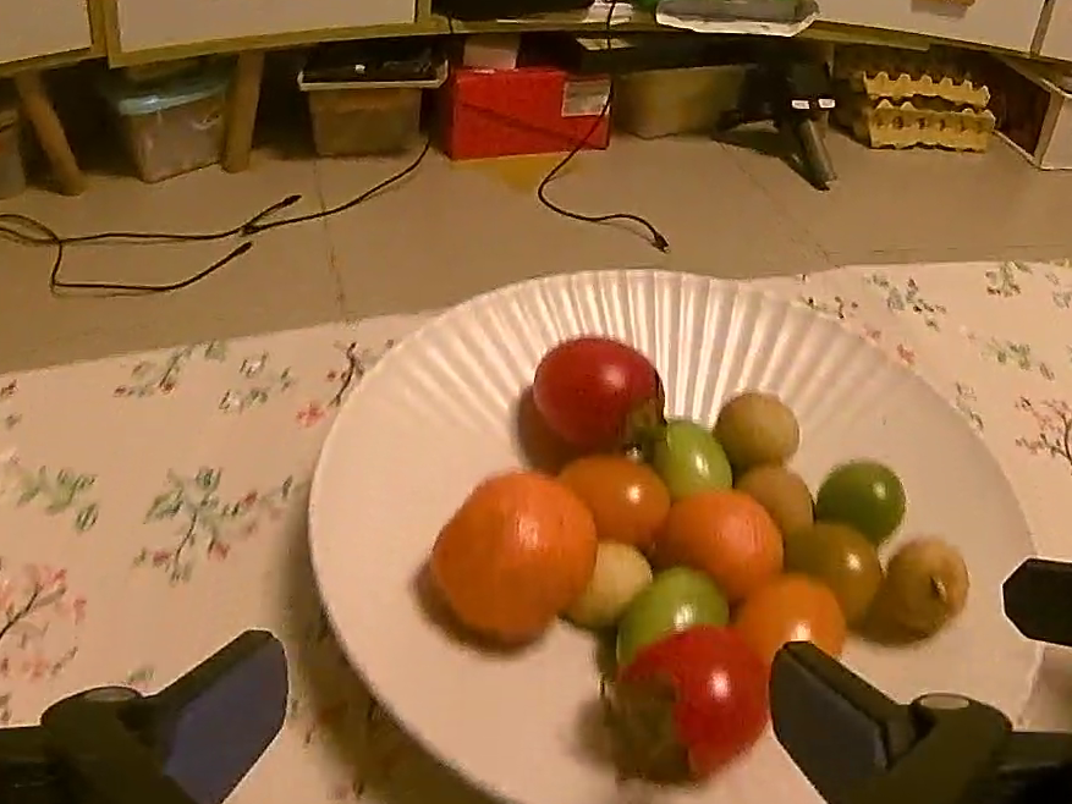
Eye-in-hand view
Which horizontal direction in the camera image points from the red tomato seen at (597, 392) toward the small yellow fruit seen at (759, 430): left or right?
right
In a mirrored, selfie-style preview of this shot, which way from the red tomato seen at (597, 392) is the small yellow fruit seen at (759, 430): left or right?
left
